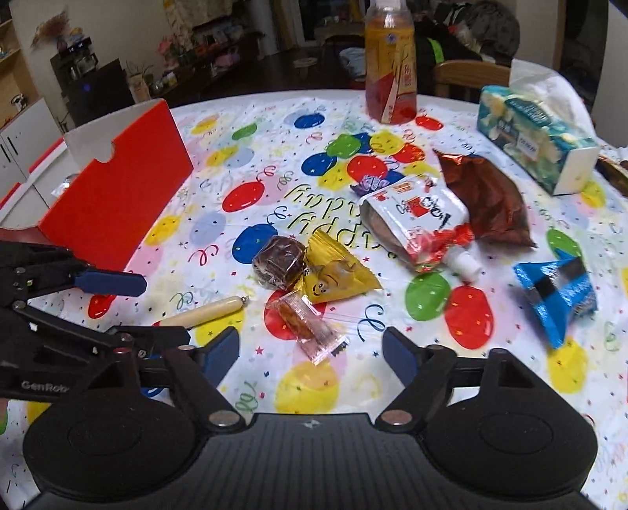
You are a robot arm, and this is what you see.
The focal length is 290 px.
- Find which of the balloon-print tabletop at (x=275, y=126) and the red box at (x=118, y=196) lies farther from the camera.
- The balloon-print tabletop.
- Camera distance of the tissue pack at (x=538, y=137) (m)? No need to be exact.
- 0.23 metres.
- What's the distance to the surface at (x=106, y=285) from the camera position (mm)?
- 174 millimetres.
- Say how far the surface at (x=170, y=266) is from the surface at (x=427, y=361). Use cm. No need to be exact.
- 24 centimetres.
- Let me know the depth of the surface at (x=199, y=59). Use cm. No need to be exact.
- 255 centimetres.
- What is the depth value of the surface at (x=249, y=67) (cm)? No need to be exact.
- 338 centimetres.
